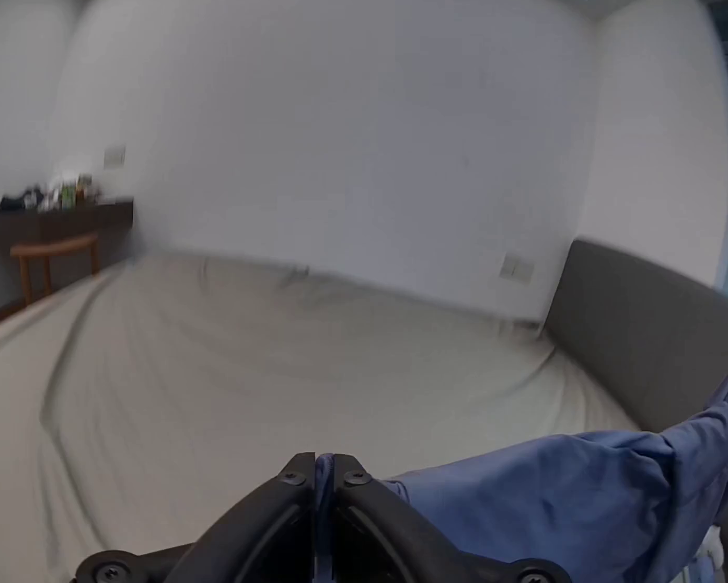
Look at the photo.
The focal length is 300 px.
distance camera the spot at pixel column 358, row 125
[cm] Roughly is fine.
That's 119cm.
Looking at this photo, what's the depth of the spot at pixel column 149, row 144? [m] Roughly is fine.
About 1.17m.
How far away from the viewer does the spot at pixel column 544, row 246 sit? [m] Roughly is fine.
Depth: 1.32m.
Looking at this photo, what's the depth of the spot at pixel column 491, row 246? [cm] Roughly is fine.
About 134cm from the camera.
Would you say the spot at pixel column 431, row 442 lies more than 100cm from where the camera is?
No
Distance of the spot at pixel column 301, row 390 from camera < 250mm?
No
